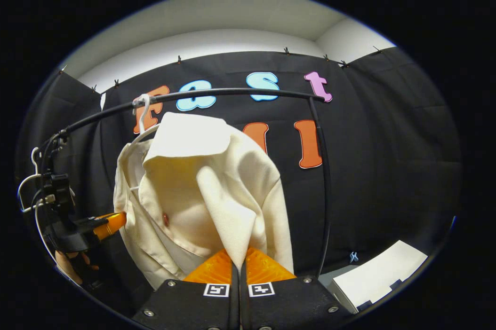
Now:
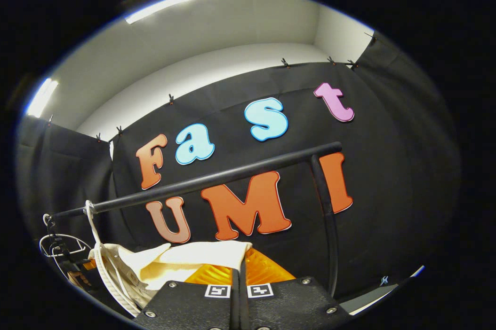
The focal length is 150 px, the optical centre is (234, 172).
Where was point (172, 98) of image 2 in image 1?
[179, 59]
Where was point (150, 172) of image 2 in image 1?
[147, 116]
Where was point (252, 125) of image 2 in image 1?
[250, 88]
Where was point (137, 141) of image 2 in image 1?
[136, 91]
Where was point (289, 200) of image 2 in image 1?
[273, 148]
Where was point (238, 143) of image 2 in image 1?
[237, 99]
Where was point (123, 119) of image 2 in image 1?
[124, 73]
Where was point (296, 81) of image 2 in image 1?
[292, 65]
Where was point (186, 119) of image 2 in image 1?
[192, 76]
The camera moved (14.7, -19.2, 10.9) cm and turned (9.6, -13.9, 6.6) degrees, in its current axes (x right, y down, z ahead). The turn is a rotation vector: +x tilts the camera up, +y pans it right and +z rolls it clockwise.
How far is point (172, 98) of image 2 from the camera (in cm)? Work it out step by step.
Match in image 1: (179, 59)
Lens distortion: too large to triangulate
Depth by eye ~ 91.0 cm
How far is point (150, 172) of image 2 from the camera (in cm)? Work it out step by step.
Match in image 1: (147, 116)
Lens distortion: too large to triangulate
Depth by eye ~ 85.2 cm
